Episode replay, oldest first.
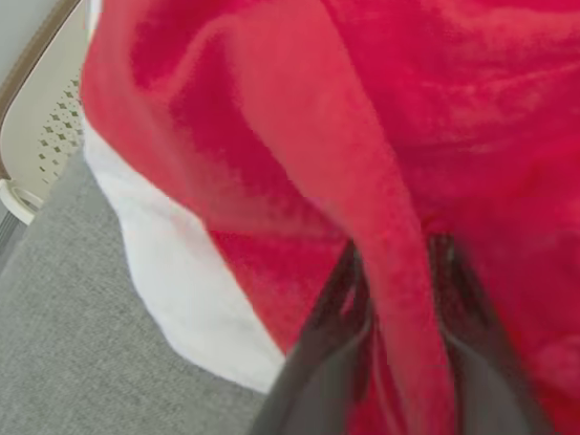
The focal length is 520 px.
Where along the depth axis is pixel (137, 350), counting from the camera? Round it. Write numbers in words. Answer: seventeen centimetres
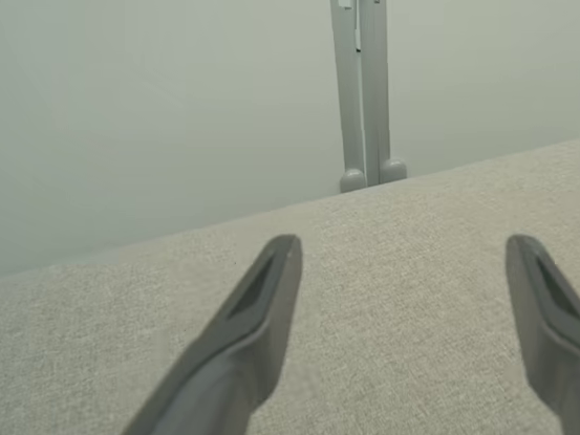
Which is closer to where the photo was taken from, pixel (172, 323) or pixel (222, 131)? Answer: pixel (172, 323)
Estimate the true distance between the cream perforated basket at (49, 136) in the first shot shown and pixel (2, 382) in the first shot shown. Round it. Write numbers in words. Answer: thirty-five centimetres
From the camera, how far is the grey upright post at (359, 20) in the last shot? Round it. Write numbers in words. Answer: sixty-eight centimetres
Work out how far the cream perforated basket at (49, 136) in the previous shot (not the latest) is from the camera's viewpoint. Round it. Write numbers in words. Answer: forty-nine centimetres
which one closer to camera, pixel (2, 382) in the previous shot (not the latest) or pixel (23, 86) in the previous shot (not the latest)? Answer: pixel (2, 382) in the previous shot (not the latest)
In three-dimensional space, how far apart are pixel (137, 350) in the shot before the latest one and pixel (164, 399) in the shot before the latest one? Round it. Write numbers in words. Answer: two centimetres
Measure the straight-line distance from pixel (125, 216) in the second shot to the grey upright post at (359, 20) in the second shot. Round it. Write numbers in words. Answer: forty centimetres
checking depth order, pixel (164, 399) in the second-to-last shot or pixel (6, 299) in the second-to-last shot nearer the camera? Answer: pixel (164, 399) in the second-to-last shot
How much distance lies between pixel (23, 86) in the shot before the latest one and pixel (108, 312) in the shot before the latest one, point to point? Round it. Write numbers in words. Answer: thirty-nine centimetres
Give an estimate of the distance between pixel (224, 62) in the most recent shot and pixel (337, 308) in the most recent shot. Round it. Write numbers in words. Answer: forty-five centimetres
